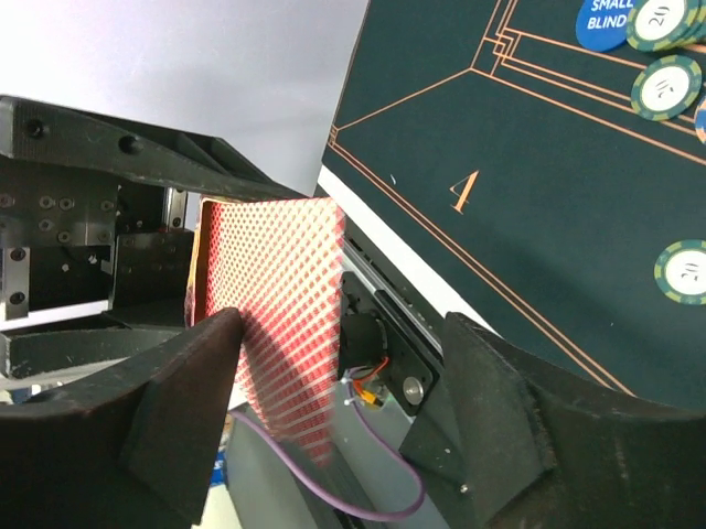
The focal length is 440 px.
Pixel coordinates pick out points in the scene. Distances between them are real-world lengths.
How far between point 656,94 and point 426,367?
309 millimetres

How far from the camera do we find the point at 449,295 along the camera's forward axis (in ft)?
1.45

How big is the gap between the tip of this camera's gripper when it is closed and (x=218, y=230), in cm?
5.7

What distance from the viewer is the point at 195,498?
0.10 m

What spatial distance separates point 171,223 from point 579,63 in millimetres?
313

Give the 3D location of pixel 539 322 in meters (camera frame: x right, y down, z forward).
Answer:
(0.156, 0.049, 0.357)

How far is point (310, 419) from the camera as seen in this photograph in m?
0.11

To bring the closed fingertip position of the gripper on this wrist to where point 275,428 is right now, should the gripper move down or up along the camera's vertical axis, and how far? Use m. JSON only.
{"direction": "down", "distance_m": 0.028}

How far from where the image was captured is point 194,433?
0.10 m

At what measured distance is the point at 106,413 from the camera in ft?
0.20

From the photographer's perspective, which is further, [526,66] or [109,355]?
[526,66]

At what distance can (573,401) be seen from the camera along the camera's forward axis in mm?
71

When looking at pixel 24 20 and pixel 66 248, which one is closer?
pixel 66 248

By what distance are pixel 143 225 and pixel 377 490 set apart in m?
0.47

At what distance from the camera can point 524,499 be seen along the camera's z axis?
7.5cm

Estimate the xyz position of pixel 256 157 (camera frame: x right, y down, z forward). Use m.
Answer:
(-0.140, -0.158, 0.647)

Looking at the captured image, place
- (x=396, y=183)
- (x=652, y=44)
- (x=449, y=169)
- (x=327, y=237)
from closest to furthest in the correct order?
(x=327, y=237) < (x=652, y=44) < (x=449, y=169) < (x=396, y=183)

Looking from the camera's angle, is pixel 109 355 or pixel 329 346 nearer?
pixel 329 346

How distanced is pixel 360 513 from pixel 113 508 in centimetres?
37.0

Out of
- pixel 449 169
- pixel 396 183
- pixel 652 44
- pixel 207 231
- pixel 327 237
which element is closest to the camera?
pixel 327 237

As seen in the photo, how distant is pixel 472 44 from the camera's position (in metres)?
0.41

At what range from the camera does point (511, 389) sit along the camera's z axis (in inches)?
3.21

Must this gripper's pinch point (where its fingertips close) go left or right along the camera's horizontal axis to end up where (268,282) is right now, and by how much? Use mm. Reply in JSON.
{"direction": "left", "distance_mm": 21}

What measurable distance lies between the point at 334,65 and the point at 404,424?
0.48m

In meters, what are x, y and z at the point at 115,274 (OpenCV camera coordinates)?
(-0.114, 0.006, 0.209)

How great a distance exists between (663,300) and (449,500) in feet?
0.96

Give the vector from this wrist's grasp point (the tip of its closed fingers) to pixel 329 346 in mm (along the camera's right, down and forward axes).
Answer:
(-2, 1, -47)
